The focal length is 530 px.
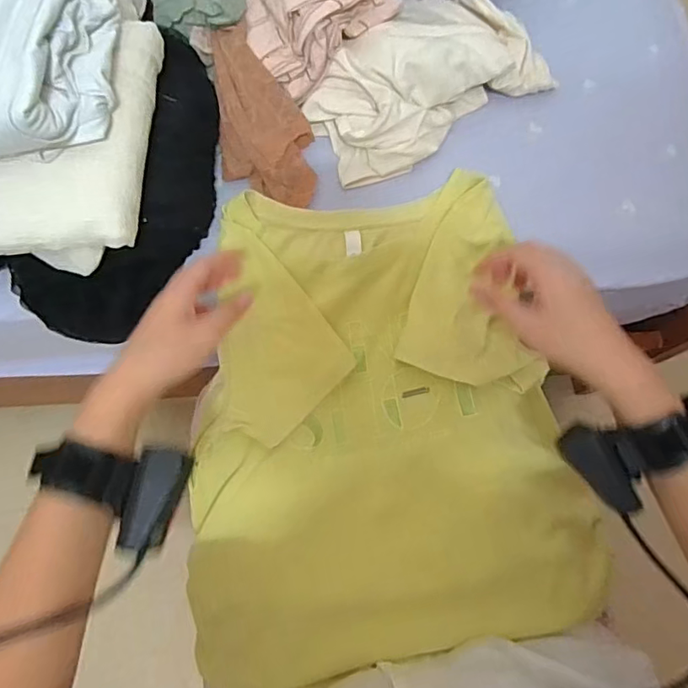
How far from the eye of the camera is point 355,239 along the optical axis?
1.753 ft

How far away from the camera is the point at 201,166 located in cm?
52.0

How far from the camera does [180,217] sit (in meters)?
0.501

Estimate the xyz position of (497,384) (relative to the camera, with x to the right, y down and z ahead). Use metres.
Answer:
(0.140, 0.036, 0.495)

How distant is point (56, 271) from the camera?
0.472 m

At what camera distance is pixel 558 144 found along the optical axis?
573mm

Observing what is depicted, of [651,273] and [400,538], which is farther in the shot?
[651,273]

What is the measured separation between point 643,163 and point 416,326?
303mm

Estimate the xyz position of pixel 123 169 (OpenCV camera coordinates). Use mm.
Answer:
(-181, -144, 428)

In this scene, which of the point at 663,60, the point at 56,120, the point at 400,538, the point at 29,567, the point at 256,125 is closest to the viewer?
the point at 29,567

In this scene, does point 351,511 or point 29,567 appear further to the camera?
point 351,511

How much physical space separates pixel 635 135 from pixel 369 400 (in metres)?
0.408

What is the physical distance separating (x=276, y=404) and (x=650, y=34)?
611 millimetres

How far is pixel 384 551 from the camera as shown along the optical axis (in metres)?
0.474

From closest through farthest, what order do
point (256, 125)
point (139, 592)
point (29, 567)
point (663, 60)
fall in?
1. point (29, 567)
2. point (256, 125)
3. point (663, 60)
4. point (139, 592)

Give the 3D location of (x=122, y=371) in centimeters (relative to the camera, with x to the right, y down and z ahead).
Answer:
(-15.5, 1.8, 37.4)

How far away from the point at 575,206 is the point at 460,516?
34.2cm

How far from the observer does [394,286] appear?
535mm

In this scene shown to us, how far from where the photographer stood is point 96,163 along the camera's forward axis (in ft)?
1.377

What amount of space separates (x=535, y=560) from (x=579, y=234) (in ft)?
1.070

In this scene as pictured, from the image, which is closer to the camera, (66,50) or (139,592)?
(66,50)

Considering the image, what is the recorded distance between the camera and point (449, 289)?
0.528 meters

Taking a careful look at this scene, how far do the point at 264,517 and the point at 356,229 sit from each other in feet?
0.936
